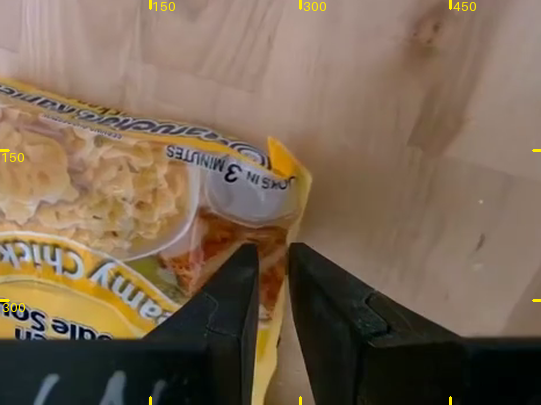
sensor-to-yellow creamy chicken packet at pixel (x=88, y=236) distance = 113 millimeters
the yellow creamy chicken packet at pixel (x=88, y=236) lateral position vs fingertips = 56 millimeters left
